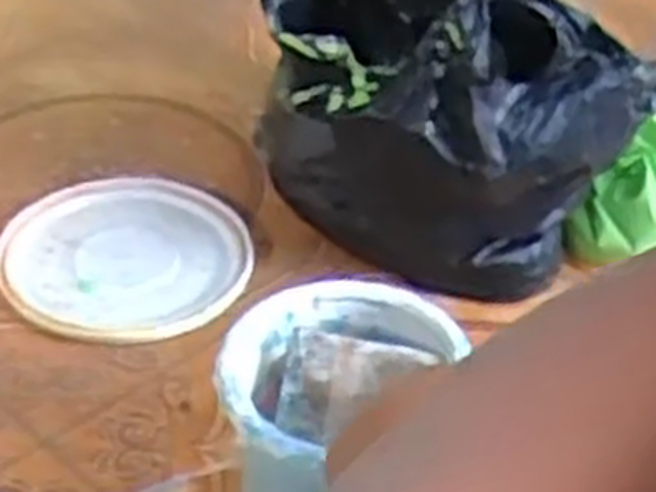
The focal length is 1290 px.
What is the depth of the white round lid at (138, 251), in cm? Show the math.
Edge pixels: (0, 261), (254, 261)
Physical size ≈ 19.5 cm
Apparent size = 254 - 0 = 254 px
Distance from the camera = focal length · physical size / apparent size = 1290 · 19.5 / 254 = 99.0 cm
